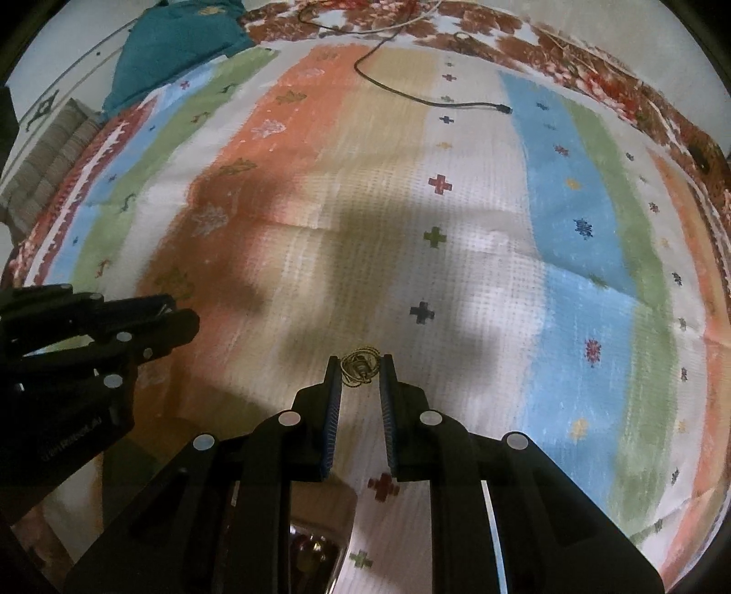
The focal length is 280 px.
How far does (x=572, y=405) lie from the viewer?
147 millimetres

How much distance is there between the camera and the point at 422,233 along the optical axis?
7.72 inches

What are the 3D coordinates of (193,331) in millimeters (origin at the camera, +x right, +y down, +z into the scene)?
(-85, 16, 121)

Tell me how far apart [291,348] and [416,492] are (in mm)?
120

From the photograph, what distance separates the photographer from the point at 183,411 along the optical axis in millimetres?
157

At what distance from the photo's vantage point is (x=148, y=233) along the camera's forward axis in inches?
8.19

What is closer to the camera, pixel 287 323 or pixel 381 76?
pixel 287 323

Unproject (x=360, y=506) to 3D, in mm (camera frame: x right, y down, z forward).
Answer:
(-3, 125, 136)

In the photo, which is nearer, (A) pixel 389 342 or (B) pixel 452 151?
(A) pixel 389 342

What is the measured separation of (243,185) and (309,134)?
0.087 m

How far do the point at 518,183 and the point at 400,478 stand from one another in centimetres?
24.9

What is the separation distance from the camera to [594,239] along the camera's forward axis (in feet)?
0.619

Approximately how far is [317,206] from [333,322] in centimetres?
9.4

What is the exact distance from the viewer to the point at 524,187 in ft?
0.694

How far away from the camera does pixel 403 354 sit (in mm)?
170

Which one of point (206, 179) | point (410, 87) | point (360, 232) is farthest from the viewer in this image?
point (410, 87)

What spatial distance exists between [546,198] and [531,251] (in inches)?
2.87

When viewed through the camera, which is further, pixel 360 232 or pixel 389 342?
pixel 360 232

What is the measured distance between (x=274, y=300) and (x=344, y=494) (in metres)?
0.135

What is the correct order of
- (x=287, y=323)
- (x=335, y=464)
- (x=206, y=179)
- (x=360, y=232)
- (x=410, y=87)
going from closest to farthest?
(x=335, y=464), (x=287, y=323), (x=360, y=232), (x=206, y=179), (x=410, y=87)

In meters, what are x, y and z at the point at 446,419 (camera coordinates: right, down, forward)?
(0.024, 0.036, 0.077)

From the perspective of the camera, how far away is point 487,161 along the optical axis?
0.729 ft

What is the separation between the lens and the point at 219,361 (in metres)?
0.170
